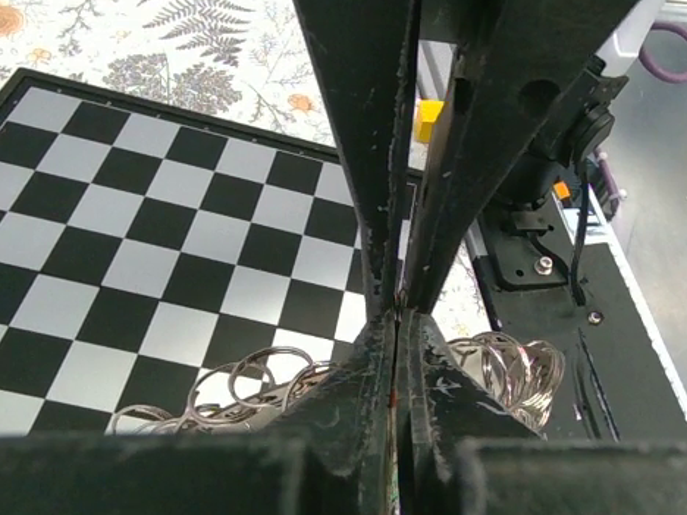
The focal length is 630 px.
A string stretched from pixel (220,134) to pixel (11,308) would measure 183 millimeters.
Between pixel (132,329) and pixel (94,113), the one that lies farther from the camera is pixel (94,113).
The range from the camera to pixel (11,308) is 378 millimeters.
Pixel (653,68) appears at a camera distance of 645 millimeters.
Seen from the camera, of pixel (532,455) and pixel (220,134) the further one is pixel (220,134).
